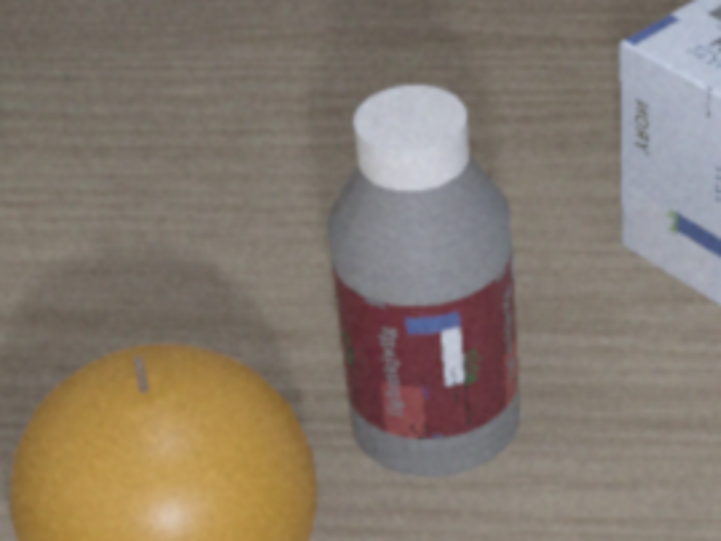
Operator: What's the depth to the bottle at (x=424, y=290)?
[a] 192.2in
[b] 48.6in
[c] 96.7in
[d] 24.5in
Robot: [d]
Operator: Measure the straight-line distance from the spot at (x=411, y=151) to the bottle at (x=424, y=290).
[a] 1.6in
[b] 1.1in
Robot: [a]
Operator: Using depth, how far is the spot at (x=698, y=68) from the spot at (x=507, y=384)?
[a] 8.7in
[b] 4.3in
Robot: [b]
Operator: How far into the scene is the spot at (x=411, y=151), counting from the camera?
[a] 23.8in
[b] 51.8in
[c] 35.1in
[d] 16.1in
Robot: [a]
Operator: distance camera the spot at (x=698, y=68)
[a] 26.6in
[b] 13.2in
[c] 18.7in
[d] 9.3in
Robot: [a]
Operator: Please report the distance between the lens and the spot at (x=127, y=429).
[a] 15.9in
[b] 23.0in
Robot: [b]
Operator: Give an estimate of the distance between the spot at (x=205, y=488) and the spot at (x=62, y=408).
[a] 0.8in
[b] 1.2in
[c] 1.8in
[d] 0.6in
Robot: [c]
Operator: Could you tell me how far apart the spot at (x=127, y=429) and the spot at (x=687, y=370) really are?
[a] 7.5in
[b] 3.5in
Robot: [a]
